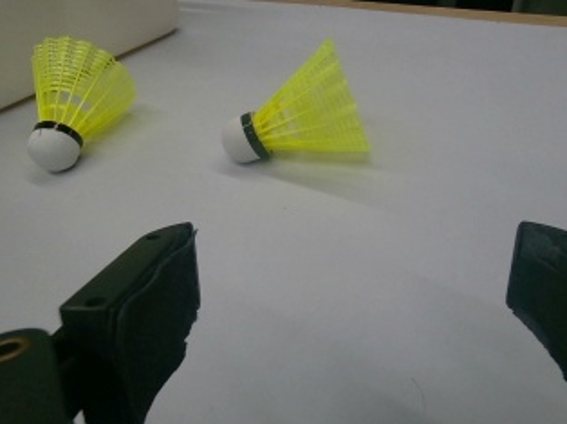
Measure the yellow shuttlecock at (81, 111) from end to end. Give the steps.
True size: about 7.6 cm
Opposite edges: (79, 156), (86, 42)
Size in the image = sqrt((86 - 79)^2 + (156 - 42)^2) = 114 px
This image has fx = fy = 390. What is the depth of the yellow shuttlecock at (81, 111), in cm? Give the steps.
Depth = focal length * true size / size in the image = 390 * 7.6 / 114 = 26.0 cm
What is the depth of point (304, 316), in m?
0.153
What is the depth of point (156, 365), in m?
0.072
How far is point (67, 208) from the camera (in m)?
0.215
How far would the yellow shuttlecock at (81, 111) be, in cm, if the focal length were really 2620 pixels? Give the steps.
Depth = focal length * true size / size in the image = 2620 * 7.6 / 114 = 174.7 cm
